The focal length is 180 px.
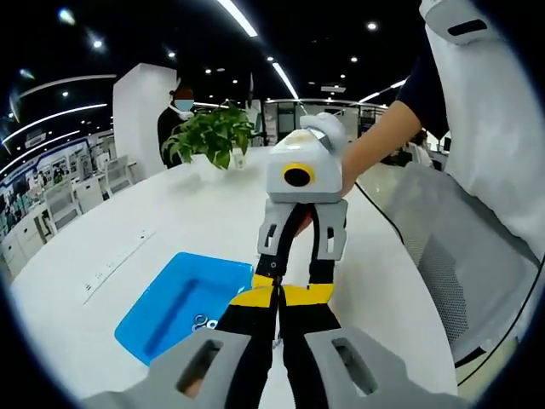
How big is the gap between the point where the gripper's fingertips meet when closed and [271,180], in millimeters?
95

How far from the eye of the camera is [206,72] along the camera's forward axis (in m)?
3.19

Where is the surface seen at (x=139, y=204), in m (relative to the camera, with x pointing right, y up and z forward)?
(-0.513, 0.000, 0.530)

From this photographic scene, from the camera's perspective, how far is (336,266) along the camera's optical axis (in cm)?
26.9

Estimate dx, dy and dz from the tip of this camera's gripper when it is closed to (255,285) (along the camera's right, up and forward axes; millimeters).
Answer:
(-23, -18, 41)

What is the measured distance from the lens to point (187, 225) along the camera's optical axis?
1.316 ft

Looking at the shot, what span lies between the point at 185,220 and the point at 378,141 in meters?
0.46

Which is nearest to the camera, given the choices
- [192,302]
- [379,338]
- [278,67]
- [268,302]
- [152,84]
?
[268,302]

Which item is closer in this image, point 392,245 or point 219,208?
point 392,245

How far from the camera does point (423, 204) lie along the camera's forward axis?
30.7cm

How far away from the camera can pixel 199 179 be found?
30.41 inches

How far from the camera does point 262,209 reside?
47.3cm

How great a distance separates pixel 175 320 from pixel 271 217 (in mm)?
188

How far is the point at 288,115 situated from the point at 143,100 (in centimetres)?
421.4

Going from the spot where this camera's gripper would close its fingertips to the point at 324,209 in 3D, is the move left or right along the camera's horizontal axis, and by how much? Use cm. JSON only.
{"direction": "right", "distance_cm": 4.5}

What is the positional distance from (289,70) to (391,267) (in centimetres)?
504.0

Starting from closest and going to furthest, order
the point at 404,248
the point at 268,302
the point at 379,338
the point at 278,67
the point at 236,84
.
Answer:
the point at 268,302 < the point at 379,338 < the point at 404,248 < the point at 278,67 < the point at 236,84

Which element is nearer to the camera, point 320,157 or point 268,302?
point 268,302

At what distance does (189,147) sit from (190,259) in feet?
1.76

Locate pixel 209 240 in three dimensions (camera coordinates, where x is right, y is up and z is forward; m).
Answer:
(-0.138, -0.073, 0.346)

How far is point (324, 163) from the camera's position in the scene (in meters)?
0.14

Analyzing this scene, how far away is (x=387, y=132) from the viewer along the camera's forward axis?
0.715 ft

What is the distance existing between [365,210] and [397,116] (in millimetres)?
282

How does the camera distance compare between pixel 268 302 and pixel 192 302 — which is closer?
pixel 268 302

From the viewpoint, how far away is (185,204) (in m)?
0.51

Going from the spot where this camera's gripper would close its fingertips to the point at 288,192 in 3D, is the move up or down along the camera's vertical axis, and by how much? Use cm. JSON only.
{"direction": "up", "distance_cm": 7.0}

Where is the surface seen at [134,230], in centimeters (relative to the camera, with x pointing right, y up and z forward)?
(-38.7, -7.0, 37.3)
